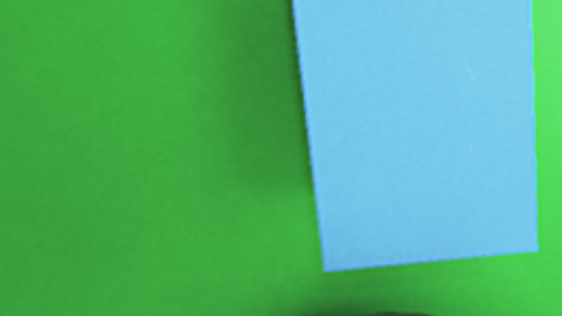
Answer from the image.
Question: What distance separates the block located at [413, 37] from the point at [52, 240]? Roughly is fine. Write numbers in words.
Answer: four inches

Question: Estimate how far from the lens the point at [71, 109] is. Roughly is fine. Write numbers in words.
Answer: eight inches

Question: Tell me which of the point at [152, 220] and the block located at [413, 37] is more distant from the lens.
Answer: the point at [152, 220]

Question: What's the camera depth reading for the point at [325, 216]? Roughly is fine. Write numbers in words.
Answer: six inches

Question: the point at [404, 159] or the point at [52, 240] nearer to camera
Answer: the point at [404, 159]

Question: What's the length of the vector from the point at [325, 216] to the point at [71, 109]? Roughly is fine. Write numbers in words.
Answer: three inches

